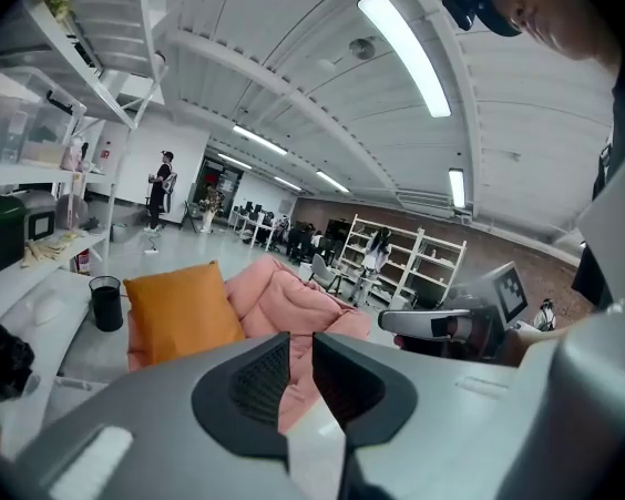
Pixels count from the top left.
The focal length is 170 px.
[INFO] pixel column 412, row 285 depth estimate: 366 centimetres
[INFO] camera range to pixel column 442, row 170: 237 centimetres
[INFO] pixel column 348, row 130 depth estimate: 247 centimetres
[INFO] pixel column 395, row 192 depth: 394 centimetres
[INFO] pixel column 409, row 242 camera range: 407 centimetres
